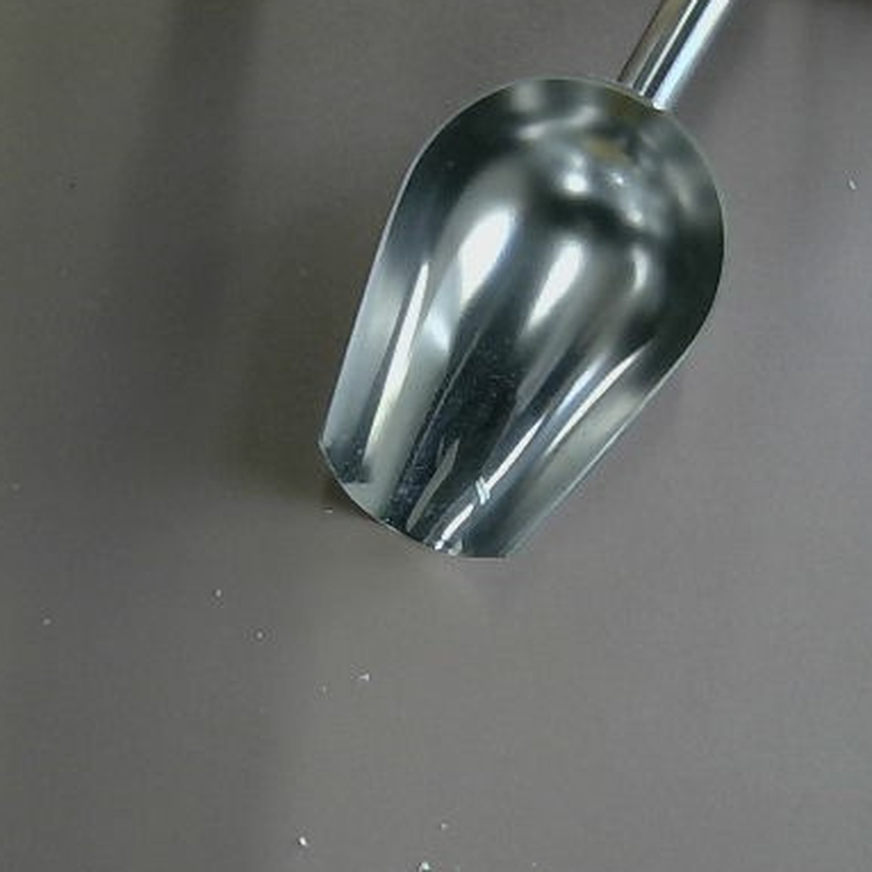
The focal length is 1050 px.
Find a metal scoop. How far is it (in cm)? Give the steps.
Pixel: (531, 322)
Edge pixels: (406, 177), (719, 282)
Apparent size = √((719 − 406)² + (282 − 177)²) = 330 px
Actual size ≈ 9.5 cm
Distance from the camera = focal length × actual size ÷ apparent size = 1050 × 9.5 ÷ 330 = 30.2 cm
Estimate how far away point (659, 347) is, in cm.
31.3
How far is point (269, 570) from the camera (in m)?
0.337
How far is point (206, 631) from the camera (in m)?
0.336
